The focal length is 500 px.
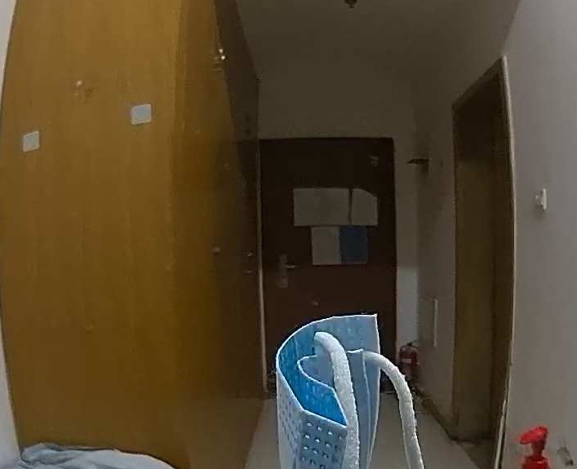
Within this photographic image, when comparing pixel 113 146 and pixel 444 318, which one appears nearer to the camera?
pixel 113 146

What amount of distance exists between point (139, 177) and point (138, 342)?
0.469 m

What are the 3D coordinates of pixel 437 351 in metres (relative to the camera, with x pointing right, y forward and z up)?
(0.997, 3.204, -0.758)

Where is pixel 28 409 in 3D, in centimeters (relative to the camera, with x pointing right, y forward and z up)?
(-83.6, 137.0, -49.1)

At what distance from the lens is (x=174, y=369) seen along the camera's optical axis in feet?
4.464

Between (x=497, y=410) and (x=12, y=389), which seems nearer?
(x=12, y=389)

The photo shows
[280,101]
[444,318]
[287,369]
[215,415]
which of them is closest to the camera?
[287,369]

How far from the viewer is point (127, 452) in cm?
135.3

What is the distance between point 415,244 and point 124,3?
298.8 cm

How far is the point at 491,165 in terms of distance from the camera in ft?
8.611

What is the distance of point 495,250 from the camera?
2558mm

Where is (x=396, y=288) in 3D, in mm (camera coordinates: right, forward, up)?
(842, 3880, -410)

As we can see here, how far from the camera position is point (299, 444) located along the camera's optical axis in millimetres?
85

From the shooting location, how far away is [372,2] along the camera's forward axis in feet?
8.853

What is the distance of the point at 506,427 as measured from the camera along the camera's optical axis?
2.000 metres

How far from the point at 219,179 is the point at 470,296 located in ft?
5.138

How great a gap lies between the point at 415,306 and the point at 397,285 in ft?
0.725

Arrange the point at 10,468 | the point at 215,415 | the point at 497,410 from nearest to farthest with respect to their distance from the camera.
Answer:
the point at 10,468 → the point at 215,415 → the point at 497,410

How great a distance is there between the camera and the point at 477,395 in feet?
8.903

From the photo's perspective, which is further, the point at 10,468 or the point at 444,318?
the point at 444,318

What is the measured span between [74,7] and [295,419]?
1.727 m

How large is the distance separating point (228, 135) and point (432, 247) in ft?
5.489

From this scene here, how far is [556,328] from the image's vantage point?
162.3cm
